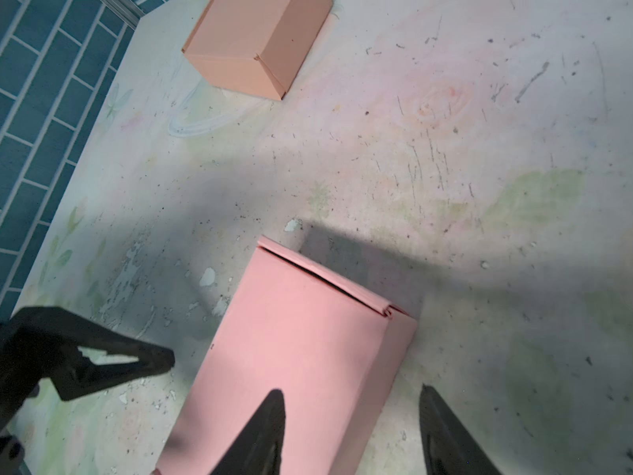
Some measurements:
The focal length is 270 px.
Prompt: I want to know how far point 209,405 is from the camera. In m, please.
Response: 0.16

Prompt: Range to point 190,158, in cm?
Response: 36

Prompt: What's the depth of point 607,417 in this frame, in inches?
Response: 4

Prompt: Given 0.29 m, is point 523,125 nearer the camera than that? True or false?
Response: true

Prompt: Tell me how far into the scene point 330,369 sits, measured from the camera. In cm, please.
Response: 13

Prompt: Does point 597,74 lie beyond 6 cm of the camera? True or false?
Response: true

